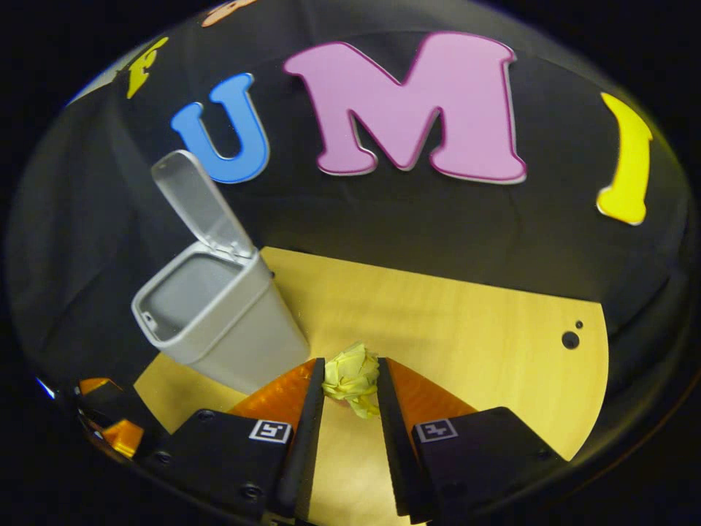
the spot at (516, 296) observed depth: 51.6 cm
measured depth of the open bin at (214, 310): 21.8 cm
the crumpled yellow paper at (351, 373) z distance from camera: 11.8 cm
extra camera distance the spot at (479, 247) compared to the spot at (376, 164): 6.8 cm
